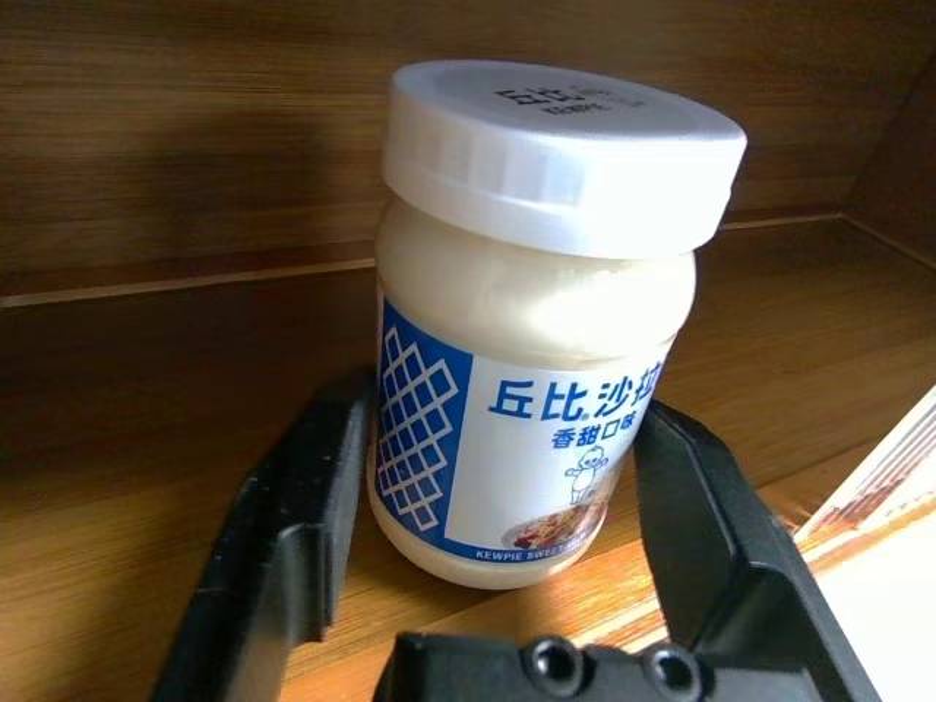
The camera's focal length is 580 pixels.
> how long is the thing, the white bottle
9.7 centimetres
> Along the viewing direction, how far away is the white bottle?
6.9 centimetres
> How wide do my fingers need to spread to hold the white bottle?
4.6 centimetres
